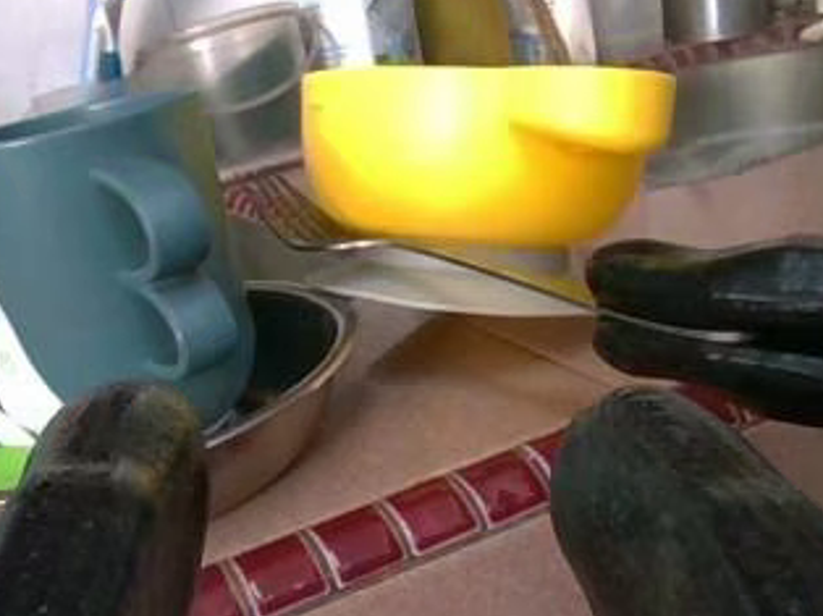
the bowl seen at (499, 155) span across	47 millimetres.
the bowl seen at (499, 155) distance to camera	280 millimetres.
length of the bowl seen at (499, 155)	102 millimetres.
